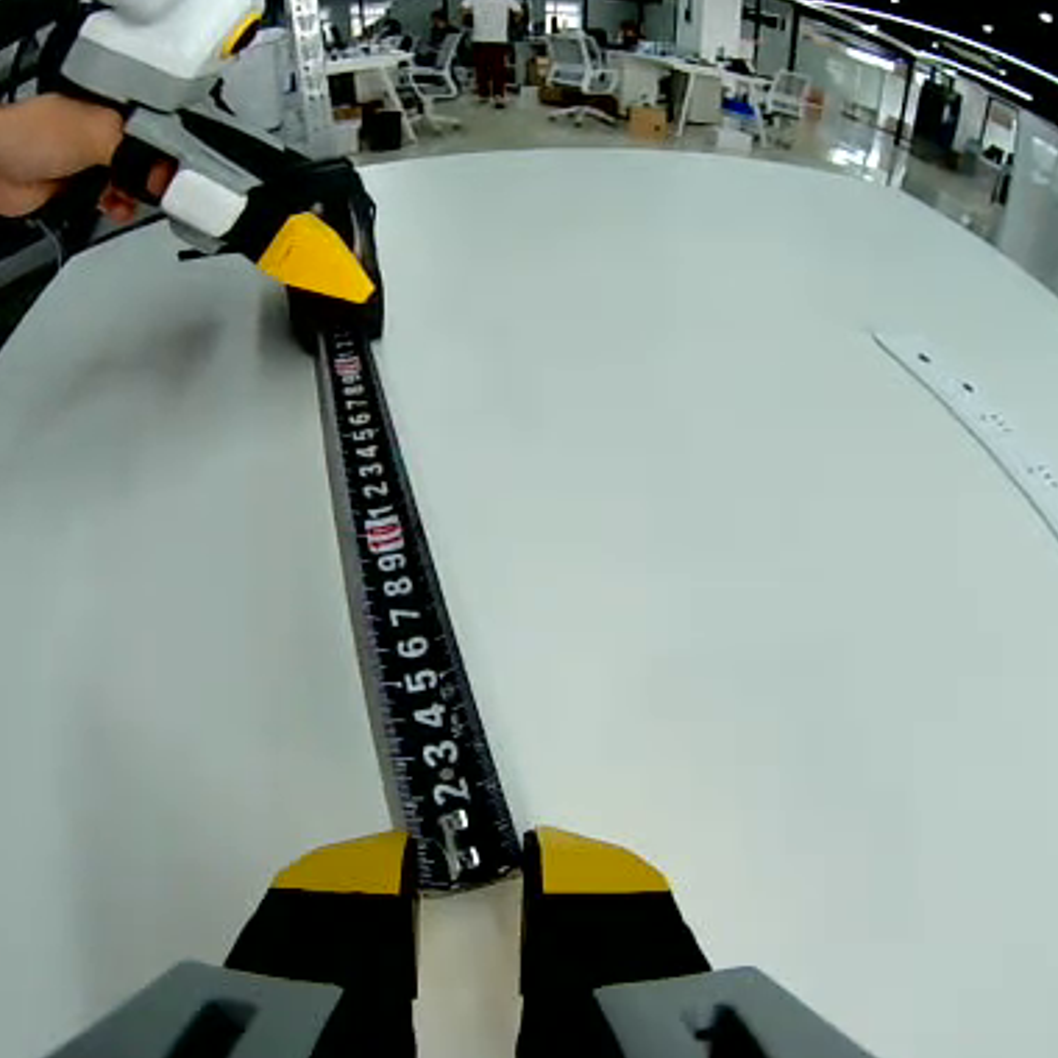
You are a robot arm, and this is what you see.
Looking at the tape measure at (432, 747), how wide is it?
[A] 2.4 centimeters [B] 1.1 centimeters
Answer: [A]
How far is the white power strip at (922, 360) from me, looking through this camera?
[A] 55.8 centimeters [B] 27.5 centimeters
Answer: [B]
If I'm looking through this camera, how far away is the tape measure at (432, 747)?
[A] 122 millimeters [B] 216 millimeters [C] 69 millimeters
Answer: [A]
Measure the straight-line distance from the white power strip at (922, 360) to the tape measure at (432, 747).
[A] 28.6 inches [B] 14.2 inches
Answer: [B]
